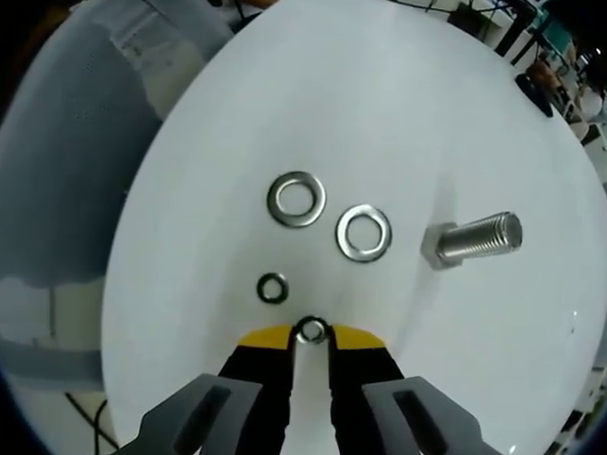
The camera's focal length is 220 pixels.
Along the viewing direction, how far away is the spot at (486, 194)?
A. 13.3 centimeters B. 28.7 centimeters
A. 13.3 centimeters

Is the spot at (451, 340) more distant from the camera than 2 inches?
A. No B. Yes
B. Yes

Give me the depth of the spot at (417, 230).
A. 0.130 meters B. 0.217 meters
A. 0.130 meters

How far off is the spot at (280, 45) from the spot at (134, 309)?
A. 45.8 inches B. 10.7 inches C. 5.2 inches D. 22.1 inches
B. 10.7 inches

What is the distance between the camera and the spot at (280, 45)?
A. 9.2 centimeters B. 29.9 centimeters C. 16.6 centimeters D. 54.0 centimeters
C. 16.6 centimeters

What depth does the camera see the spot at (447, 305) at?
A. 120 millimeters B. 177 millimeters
A. 120 millimeters

